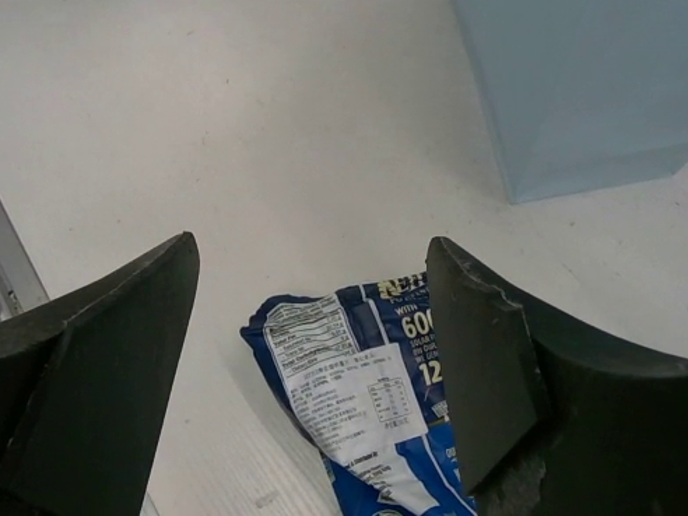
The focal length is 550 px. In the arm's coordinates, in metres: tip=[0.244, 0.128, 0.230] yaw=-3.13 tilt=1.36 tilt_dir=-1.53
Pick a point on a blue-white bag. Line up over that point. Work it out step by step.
Blue-white bag: at (348, 358)
Where the gripper would land: (361, 359)
Offset right in the picture: about -0.007 m
Offset up in the picture: about 0.000 m
Picture right, in the arm's axes = (cos(yaw), sin(yaw)) = (cos(-3.13), sin(-3.13)) = (-1.000, -0.012)
Picture up, in the arm's axes = (-sin(yaw), cos(yaw)) = (0.012, -1.000)
Move = offset right * picture right + offset up * picture up = -0.007 * (-1.000, -0.012) + 0.000 * (0.012, -1.000) = (0.007, 0.000) m
Goal = tip + move = (0.244, 0.128) + (0.007, 0.000) = (0.251, 0.128) m
Distance to move = sqrt(0.007^2 + 0.000^2) = 0.007 m
Lined up already (within 0.02 m)? 0.007 < 0.02, so yes
